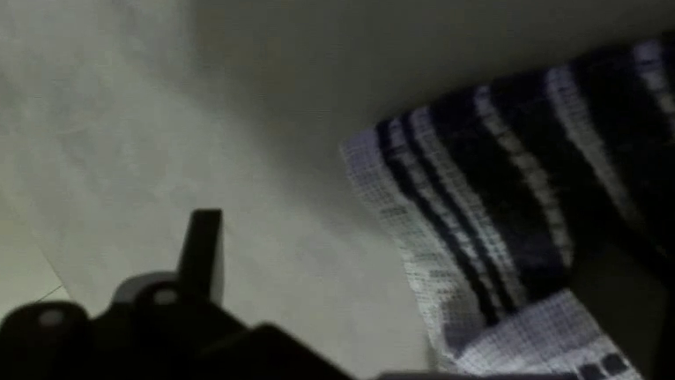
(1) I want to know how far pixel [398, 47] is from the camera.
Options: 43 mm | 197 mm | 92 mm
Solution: 197 mm
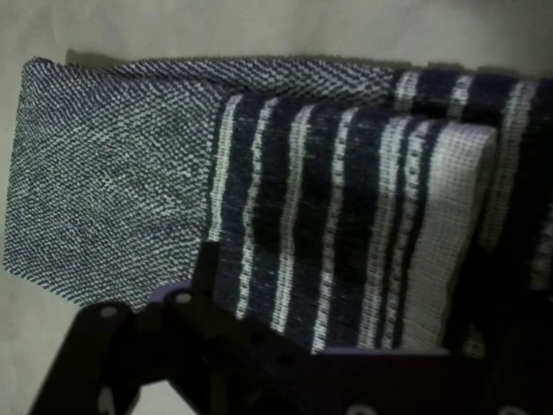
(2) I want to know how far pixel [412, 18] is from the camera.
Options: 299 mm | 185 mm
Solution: 185 mm
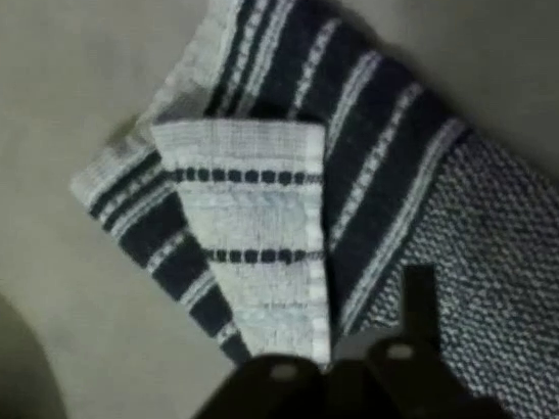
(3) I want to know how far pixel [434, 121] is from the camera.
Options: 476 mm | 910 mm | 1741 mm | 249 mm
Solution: 249 mm
